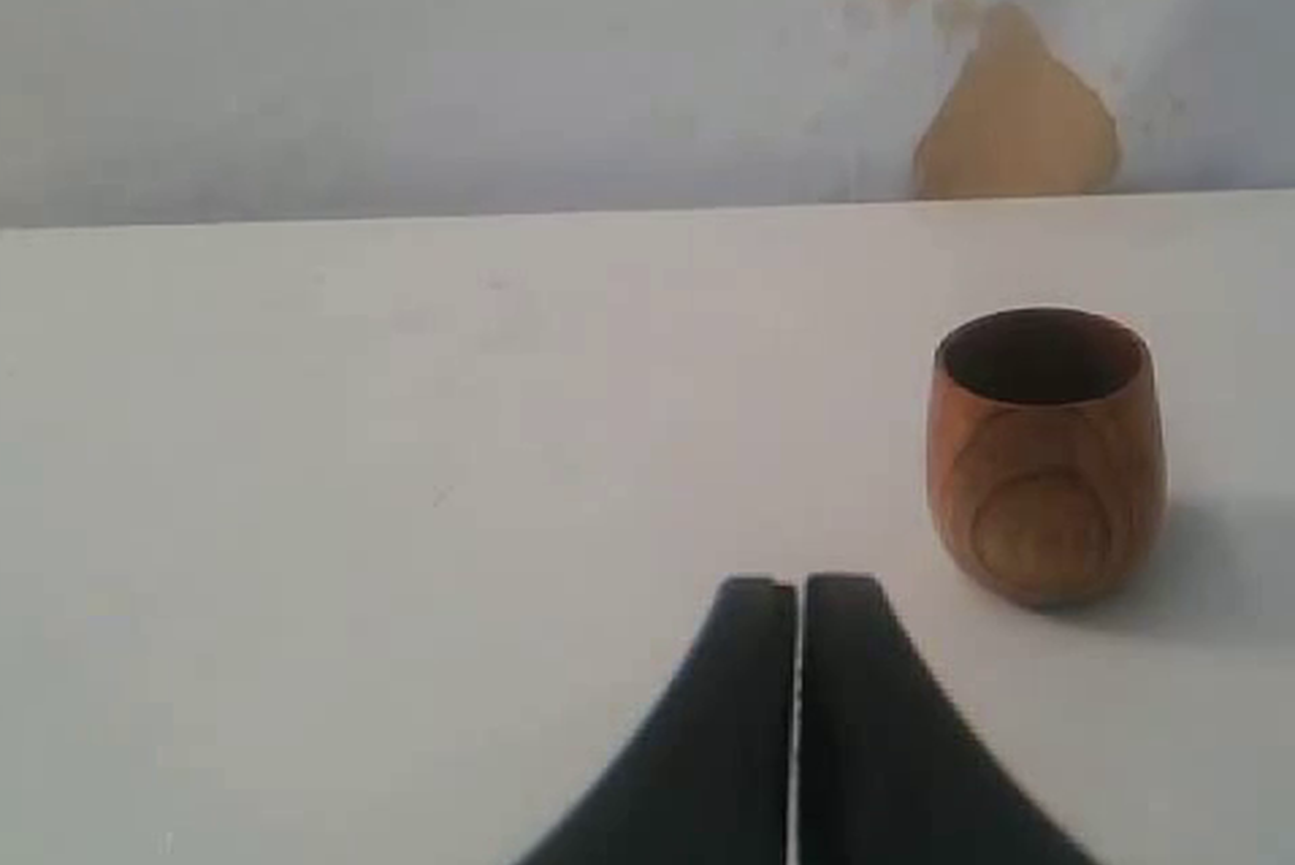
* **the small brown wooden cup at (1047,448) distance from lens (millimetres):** 388
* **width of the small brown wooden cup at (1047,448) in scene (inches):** 2.8
